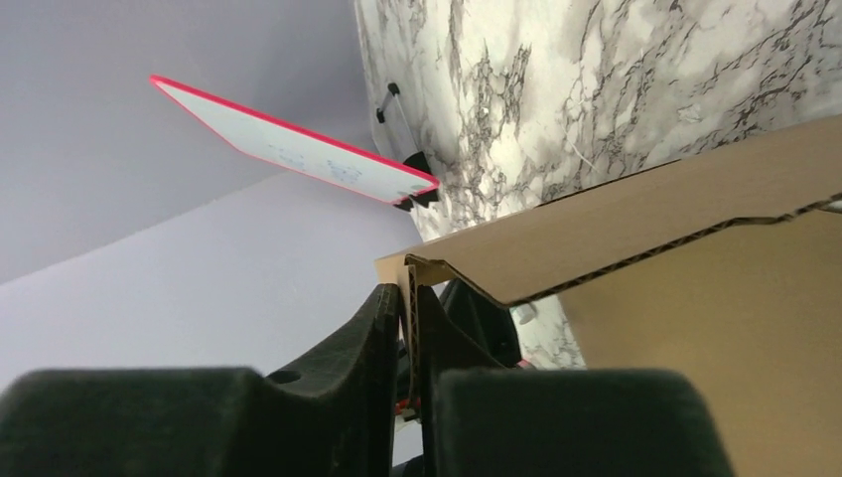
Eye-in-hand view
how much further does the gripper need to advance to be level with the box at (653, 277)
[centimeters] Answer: Estimated 5.5 centimeters.
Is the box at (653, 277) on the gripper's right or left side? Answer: For the box at (653, 277), it's right.
